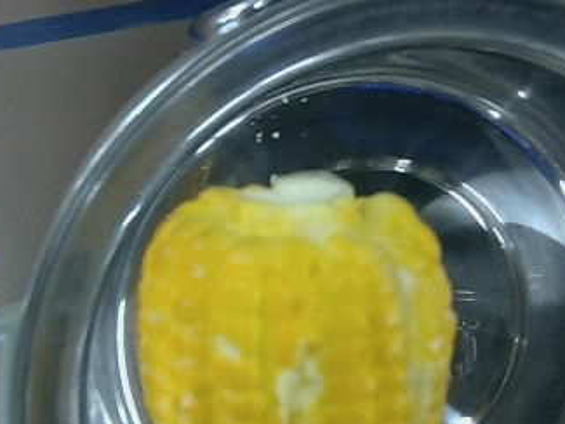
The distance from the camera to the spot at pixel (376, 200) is 13.9 centimetres.
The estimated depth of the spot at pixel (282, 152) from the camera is 31.3 centimetres.
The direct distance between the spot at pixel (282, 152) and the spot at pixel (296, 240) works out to 18.7 centimetres.
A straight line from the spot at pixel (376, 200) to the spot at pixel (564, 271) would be 21.5 centimetres long.
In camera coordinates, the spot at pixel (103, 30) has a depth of 33.3 centimetres.
